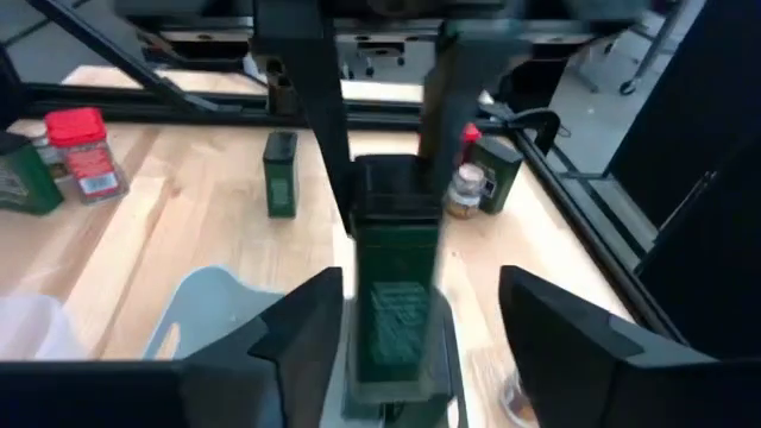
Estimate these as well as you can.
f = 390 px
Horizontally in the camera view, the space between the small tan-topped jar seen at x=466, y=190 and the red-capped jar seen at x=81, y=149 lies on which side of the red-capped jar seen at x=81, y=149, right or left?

Right

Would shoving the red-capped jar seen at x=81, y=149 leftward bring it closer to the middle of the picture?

No

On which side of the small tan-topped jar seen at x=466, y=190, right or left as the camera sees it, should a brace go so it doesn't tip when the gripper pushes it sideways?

Right

